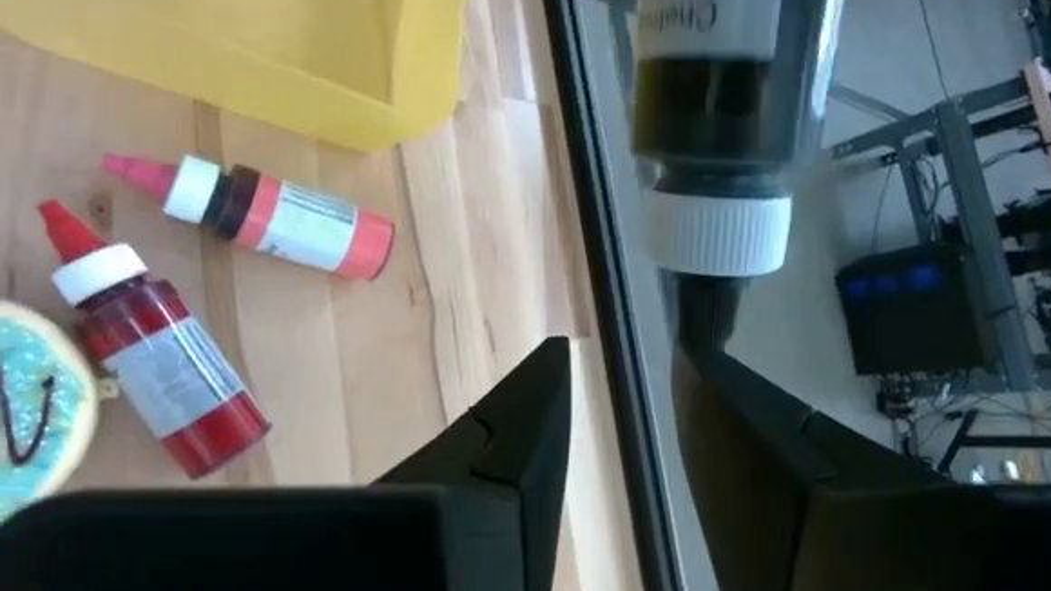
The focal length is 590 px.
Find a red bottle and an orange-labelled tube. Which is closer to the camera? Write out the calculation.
Red bottle: pixel (154, 348), depth ≈ 22.3 cm
Orange-labelled tube: pixel (274, 216), depth ≈ 26.3 cm
Comparison: 22.3 < 26.3
Answer: red bottle
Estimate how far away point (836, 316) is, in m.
2.457
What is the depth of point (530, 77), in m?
0.435
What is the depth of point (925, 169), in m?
2.757
